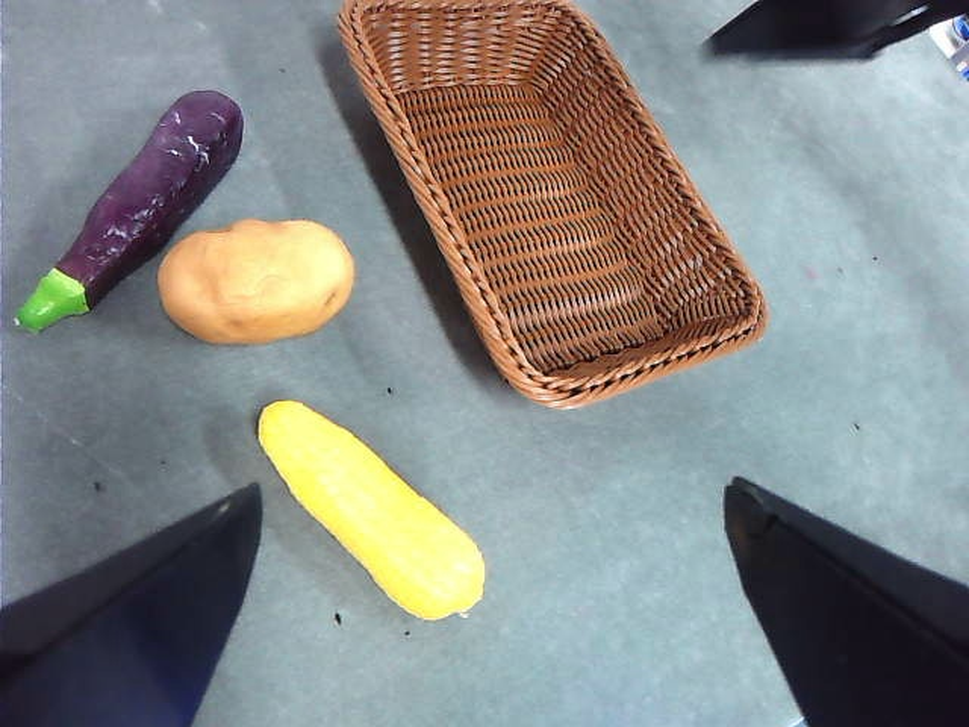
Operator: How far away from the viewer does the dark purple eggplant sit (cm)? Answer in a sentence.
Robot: It's about 35.0cm away.
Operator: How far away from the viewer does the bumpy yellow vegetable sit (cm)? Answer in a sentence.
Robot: It's about 31.5cm away.
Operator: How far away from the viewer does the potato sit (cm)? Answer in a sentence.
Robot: It's about 33.0cm away.
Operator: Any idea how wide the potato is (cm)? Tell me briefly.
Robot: The potato: about 6.1cm.
